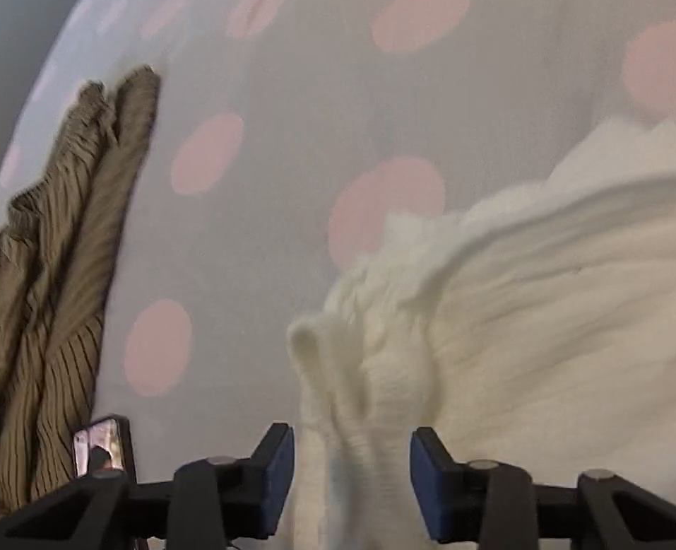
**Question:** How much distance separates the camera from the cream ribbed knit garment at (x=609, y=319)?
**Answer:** 15.5 centimetres.

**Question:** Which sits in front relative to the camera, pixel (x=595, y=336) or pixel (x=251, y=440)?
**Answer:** Pixel (x=595, y=336).

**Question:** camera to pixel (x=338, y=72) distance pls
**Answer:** 33.2 centimetres.

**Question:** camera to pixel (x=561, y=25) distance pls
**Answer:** 25.5 centimetres.

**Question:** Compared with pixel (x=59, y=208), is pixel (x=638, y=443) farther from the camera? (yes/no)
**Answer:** No.

